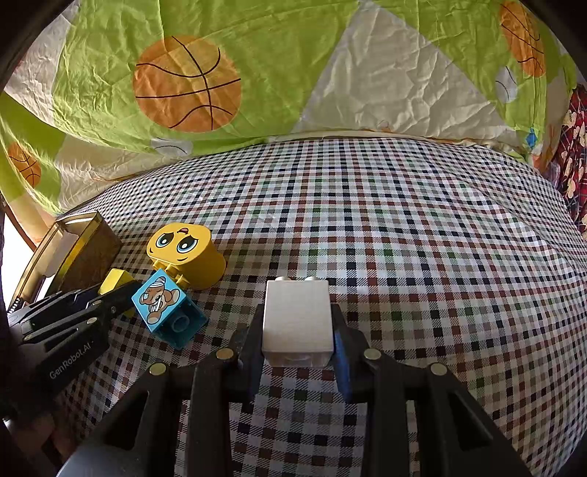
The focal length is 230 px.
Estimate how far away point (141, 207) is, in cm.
25.4
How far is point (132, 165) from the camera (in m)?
0.309
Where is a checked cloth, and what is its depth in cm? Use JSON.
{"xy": [403, 239], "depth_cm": 16.1}
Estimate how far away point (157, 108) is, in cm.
21.9
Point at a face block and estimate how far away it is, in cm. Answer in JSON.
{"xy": [187, 253], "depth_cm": 13.7}
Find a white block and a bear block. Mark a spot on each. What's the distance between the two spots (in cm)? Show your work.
White block: at (298, 319), depth ≈ 9.8 cm
Bear block: at (165, 308), depth ≈ 11.0 cm
Offset in the image plane ≈ 7.6 cm
Depth offset = 11.0 - 9.8 = 1.2 cm
Distance = sqrt(offset in the image plane^2 + depth offset^2) = sqrt(7.6^2 + 1.2^2) = 7.7 cm
